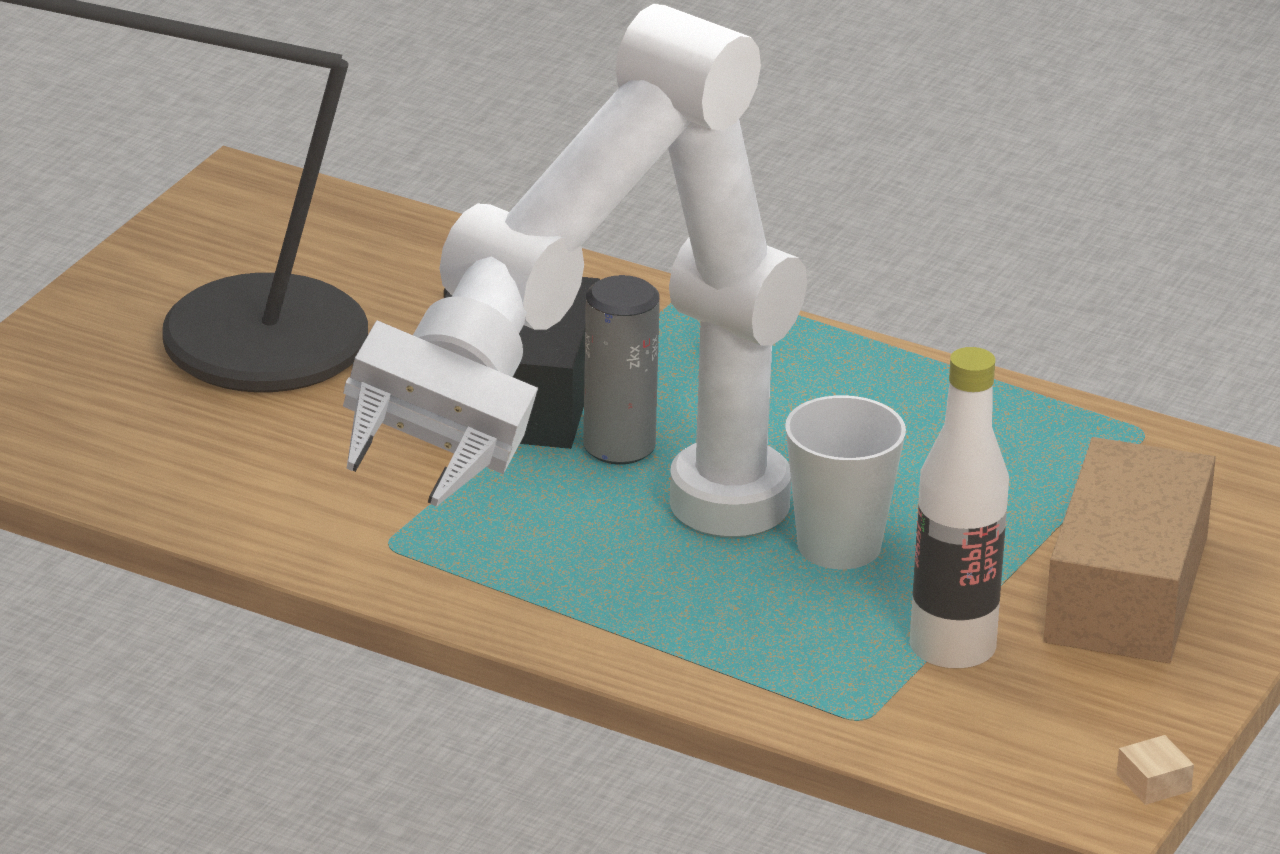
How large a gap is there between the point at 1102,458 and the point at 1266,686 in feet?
0.704

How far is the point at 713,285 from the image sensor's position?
3.245 meters

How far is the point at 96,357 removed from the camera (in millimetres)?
3530

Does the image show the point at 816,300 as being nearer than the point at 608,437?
No

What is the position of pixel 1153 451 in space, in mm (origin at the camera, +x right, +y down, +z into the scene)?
(364, 17, 3321)

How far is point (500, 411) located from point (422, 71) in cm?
279.4

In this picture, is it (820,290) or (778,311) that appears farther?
(820,290)

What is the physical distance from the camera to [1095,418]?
348.7cm

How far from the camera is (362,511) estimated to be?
3.362 m

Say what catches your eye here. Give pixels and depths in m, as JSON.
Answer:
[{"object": "bottle", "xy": [961, 524], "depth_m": 3.149}, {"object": "cup", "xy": [842, 477], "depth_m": 3.257}]

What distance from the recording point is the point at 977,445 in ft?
10.272

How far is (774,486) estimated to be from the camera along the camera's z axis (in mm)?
3336

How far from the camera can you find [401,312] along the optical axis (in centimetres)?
359.5

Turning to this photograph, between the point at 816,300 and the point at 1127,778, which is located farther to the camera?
the point at 816,300

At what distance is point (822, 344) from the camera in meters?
3.567

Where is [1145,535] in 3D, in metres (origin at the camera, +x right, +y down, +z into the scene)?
(0.349, 0.075, 3.230)

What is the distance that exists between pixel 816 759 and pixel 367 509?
42.8cm

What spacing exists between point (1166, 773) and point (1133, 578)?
0.168 meters
